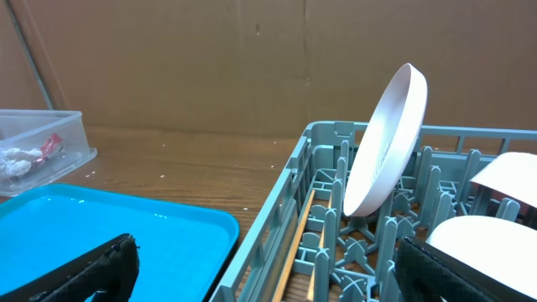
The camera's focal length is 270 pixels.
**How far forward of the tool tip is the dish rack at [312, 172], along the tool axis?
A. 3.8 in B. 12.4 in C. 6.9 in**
B.

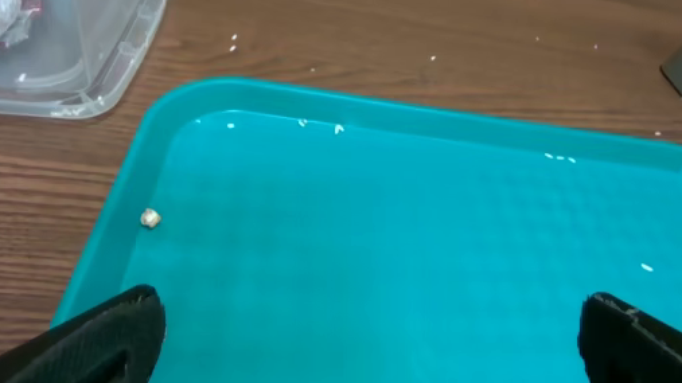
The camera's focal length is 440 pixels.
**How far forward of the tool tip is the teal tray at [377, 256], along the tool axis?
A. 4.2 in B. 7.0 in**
A.

